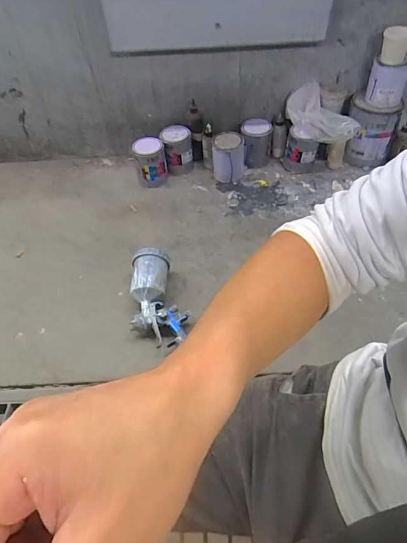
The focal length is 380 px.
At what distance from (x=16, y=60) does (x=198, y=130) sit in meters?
0.625

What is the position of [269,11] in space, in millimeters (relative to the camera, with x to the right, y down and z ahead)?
(185, -734, 1024)

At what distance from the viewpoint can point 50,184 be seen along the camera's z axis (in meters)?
1.321

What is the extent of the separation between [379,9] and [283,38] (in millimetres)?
287

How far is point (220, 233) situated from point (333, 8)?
28.14 inches

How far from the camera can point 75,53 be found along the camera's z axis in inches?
45.99

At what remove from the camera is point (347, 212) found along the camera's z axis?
29.9cm

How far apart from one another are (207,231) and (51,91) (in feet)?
2.433

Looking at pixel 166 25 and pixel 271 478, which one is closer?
pixel 271 478

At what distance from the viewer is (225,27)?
1.056 m

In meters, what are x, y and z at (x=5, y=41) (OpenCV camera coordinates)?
(-0.613, -0.713, 1.127)

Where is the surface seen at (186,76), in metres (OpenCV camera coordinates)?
(-0.055, -0.621, 1.165)

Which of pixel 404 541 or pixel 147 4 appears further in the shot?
pixel 147 4

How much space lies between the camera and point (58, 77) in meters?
1.232

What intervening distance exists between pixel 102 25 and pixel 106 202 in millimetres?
525

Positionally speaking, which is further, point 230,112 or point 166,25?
point 230,112

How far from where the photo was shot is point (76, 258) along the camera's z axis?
108.5 cm

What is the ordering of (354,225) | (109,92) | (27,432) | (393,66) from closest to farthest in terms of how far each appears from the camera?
(27,432) < (354,225) < (393,66) < (109,92)

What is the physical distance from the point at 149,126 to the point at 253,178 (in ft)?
1.385

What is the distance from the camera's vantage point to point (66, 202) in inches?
47.20

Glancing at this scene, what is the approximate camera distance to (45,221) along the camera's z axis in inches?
44.41

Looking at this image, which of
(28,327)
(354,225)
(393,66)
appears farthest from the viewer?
(393,66)

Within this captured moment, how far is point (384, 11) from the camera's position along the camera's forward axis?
1.063 m
